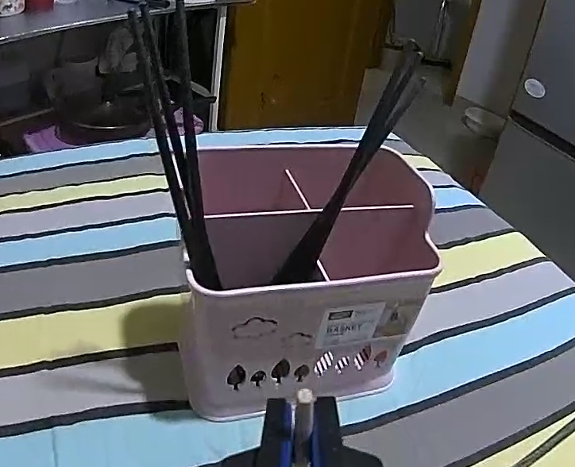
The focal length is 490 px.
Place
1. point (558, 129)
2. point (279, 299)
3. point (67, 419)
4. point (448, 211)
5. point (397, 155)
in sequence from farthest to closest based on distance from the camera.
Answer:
point (558, 129)
point (448, 211)
point (397, 155)
point (67, 419)
point (279, 299)

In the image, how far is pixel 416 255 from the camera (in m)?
0.298

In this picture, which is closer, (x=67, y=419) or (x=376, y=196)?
(x=67, y=419)

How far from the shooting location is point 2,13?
1.148 m

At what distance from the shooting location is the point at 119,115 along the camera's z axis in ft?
4.536

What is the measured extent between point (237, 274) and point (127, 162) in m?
0.329

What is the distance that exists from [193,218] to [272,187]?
0.080 metres

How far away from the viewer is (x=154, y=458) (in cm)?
26.0

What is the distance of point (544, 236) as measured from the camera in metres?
1.232

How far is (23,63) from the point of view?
1300 millimetres

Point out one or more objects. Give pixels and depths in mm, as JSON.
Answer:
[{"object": "pink utensil basket", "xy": [313, 329], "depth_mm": 267}]

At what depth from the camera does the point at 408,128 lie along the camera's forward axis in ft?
8.554

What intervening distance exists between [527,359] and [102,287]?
1.149 feet

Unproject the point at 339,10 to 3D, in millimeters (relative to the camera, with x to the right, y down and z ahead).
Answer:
(207, -920, 1859)

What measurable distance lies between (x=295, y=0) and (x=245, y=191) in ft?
5.276

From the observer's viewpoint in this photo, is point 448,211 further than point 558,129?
No

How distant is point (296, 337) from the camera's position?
26.8 centimetres

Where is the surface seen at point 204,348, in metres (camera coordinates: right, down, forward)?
(-0.045, 0.062, 0.258)
